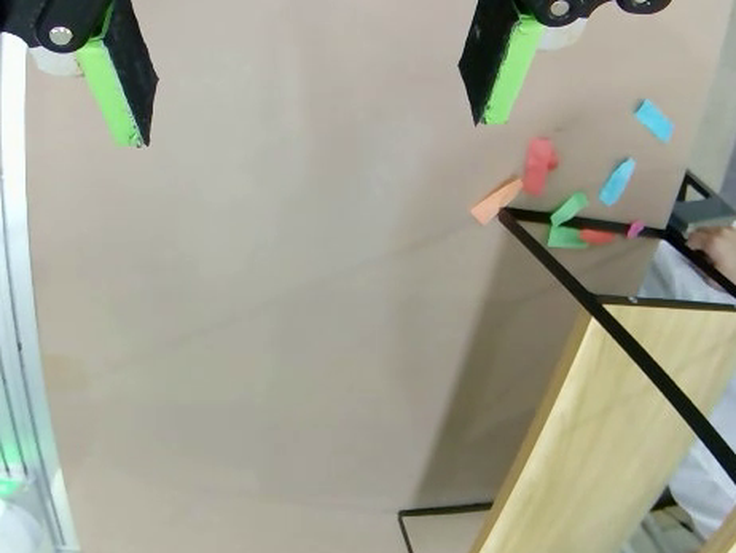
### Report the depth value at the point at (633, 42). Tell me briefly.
Maybe 44.6 cm.

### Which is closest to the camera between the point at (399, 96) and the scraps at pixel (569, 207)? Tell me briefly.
That would be the point at (399, 96).

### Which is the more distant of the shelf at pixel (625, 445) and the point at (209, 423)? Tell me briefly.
That would be the point at (209, 423).

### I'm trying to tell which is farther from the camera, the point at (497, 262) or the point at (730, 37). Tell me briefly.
The point at (730, 37) sits farther back.

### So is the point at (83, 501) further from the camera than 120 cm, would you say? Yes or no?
no

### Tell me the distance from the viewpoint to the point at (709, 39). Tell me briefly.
Its depth is about 45.8 cm.

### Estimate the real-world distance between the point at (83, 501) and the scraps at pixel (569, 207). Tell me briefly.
roughly 59.8 cm

